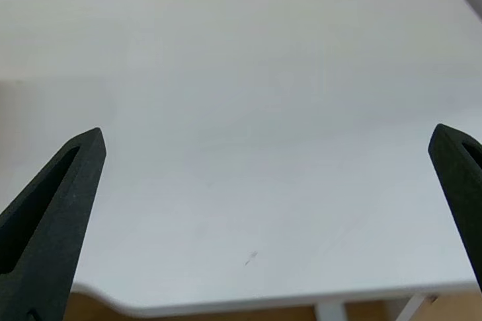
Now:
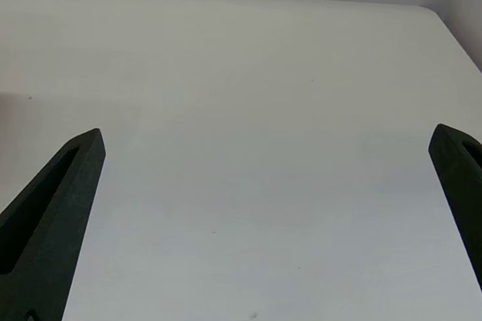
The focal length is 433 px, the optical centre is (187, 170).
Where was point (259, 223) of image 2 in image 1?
[248, 170]
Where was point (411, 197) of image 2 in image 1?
[391, 126]
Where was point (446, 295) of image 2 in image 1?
[426, 214]
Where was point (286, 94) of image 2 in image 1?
[264, 41]
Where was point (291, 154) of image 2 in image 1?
[274, 99]
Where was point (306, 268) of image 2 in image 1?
[295, 205]
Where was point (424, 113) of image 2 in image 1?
[401, 42]
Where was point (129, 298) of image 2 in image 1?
[137, 253]
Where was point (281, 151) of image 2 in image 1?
[264, 98]
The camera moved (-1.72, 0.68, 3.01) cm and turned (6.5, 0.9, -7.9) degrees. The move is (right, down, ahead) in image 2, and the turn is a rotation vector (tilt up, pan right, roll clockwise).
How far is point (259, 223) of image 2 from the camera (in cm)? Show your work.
Match in image 1: (248, 170)
Lens distortion: small
Without the rotation = (248, 170) rotated by (-6.5, -0.9, 7.9) degrees = (238, 227)
Parallax in x = 238 - 259 = -21 px
Pixels from centre = 238 - 187 = 51 px
Depth = (focal length * move right - pixels from centre * move ahead) / parallax = (433 * (-1.72) - 51 * 3.01) / (-21) = (-744.76 - 153.51) / (-21) = -898.27 / (-21) = 42.8 cm
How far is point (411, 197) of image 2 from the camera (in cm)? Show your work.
Match in image 1: (391, 126)
Lens distortion: too large to triangulate
Depth ≈ 45.7 cm
